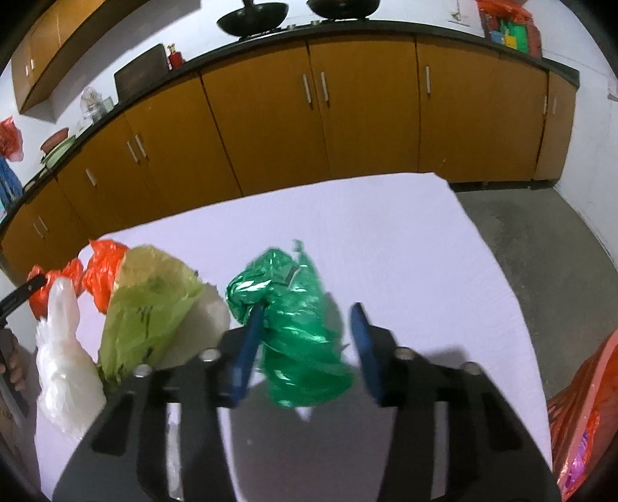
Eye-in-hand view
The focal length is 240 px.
Quick one: depth of the light green bag at (151, 304)?
A: 0.067 m
B: 0.101 m
B: 0.101 m
In this image, is the crumpled dark green bag at (297, 336) over 0.2 m away from the camera?
A: Yes
B: No
B: No
depth from camera for the table at (386, 239)
A: 0.171 m
B: 0.365 m
A: 0.171 m
Could you estimate how far the point at (226, 247) is from the camera?
A: 0.116 m
B: 0.210 m
B: 0.210 m
I need to know which is nearer the camera, the point at (378, 361) or the point at (179, 285).
A: the point at (179, 285)
B: the point at (378, 361)
B: the point at (378, 361)
How much distance lies between the crumpled dark green bag at (297, 336) and the light green bag at (151, 304), point to point?
A: 0.112 m
B: 0.077 m
C: 0.162 m
B: 0.077 m
